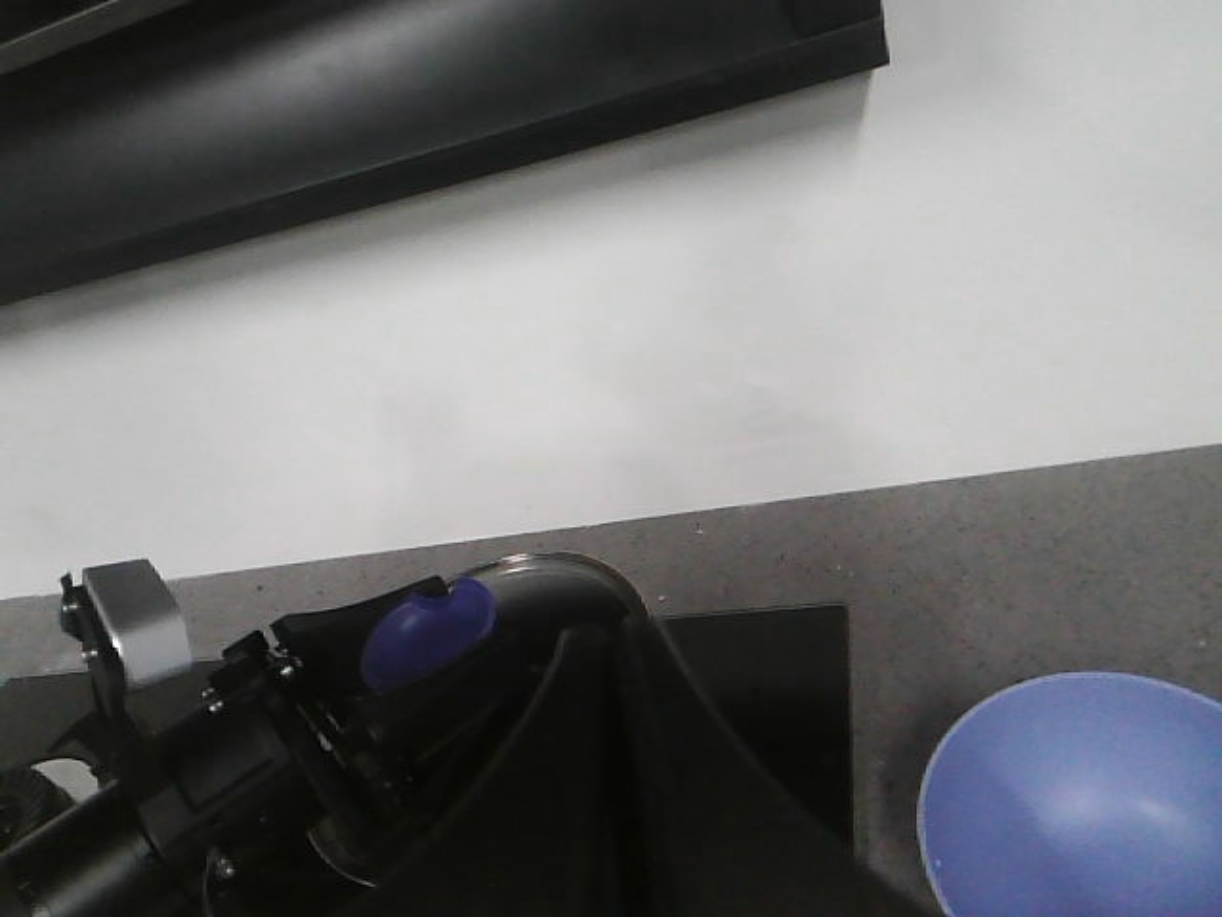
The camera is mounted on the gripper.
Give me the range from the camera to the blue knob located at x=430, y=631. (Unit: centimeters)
39.3
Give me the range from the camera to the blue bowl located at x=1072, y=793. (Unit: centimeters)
41.3
